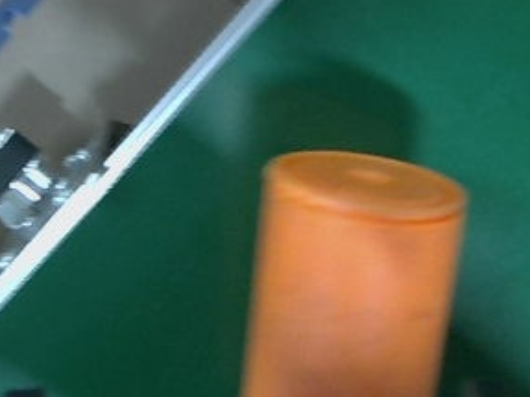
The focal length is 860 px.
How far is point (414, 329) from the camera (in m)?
0.194
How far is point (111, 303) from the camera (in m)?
0.226
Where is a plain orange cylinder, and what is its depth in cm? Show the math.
Position in the image: (361, 229)
Edges: (247, 331), (442, 352)
Span in pixels = sqrt((442 - 247)^2 + (352 - 331)^2) = 196 px
True span ≈ 4.6 cm
Distance = focal length * true span / span in pixels = 860 * 4.6 / 196 = 20.2 cm
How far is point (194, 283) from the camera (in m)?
0.226
